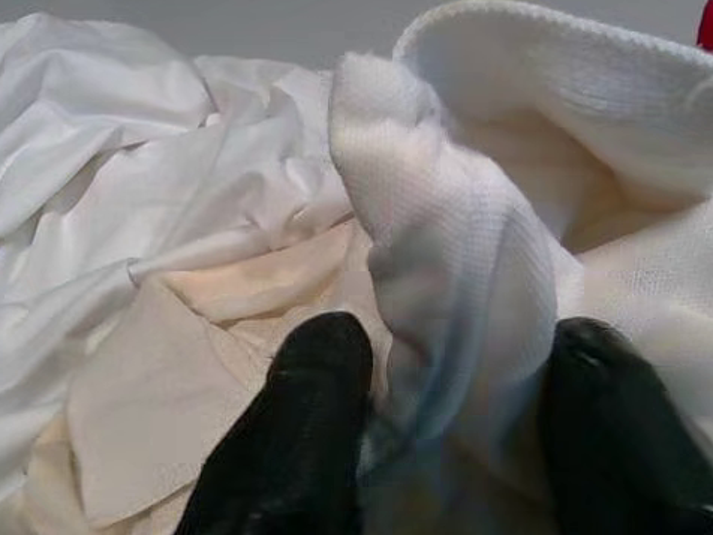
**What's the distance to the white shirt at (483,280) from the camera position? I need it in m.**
0.072

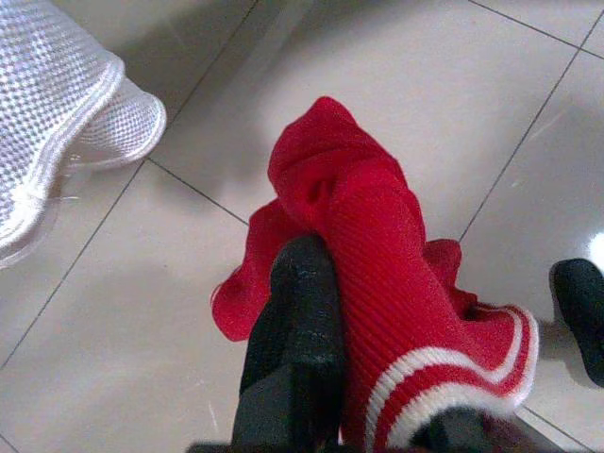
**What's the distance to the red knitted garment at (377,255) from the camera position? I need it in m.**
0.068

